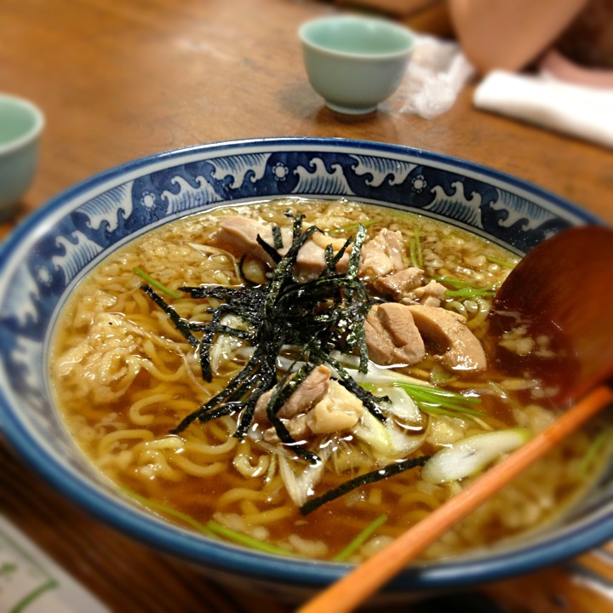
Operator: How far from the camera would you say the crumpled plastic wrap at (432,78) is? Tell me briefly.
Robot: It's about 68.4 centimeters away.
Operator: need distance the crumpled plastic wrap at (432,78) to the celadon teacup at (355,60)
Tell me briefly.
Robot: Estimated: 11.1 centimeters.
Operator: Is distance camera to the celadon teacup at (355,60) smaller than 100 centimeters? Write 1 for yes and 0 for no.
Robot: 1
Operator: What's the camera depth reading for point (212,515)? Tell me briefly.
Robot: The camera is 39.7 centimeters from point (212,515).
Operator: Work out how far point (428,182) is from the camera's viewpoint. Tell me briefly.
Robot: That's 54.6 centimeters.
Operator: What's the camera's distance to point (532,283)? Tell me briefly.
Robot: 47.7 centimeters from the camera.
